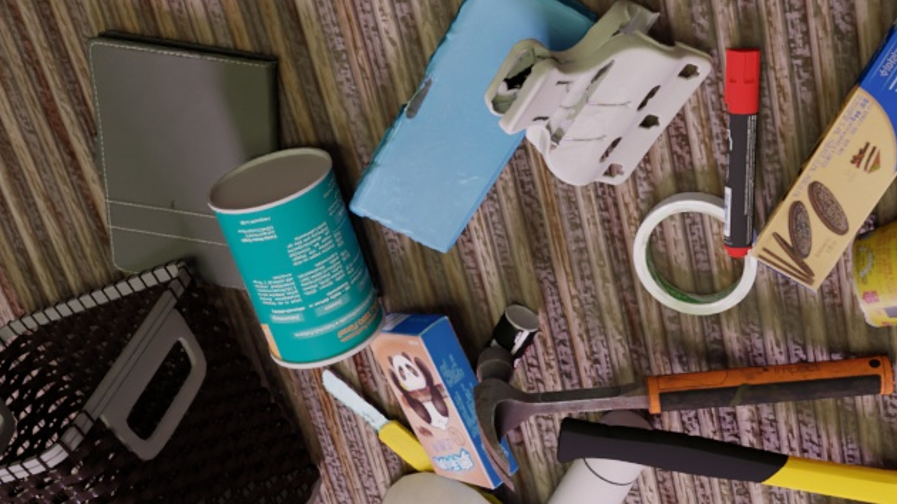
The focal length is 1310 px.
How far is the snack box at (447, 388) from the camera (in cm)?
108.7
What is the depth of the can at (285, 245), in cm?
103.3
